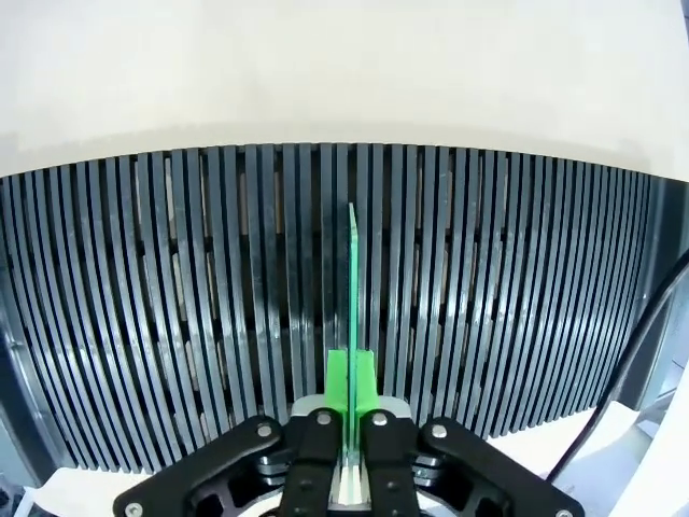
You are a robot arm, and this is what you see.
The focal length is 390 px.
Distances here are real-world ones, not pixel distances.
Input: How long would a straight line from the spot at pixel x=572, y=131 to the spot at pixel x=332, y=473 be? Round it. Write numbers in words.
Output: Nine inches.
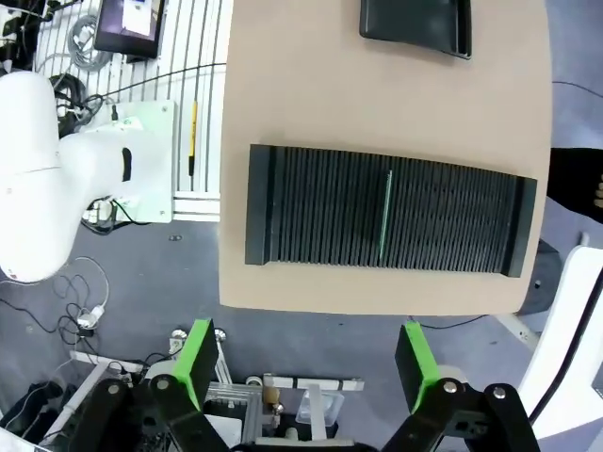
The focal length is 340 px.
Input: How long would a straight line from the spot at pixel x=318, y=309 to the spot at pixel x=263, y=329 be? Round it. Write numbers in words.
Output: Forty-two inches.
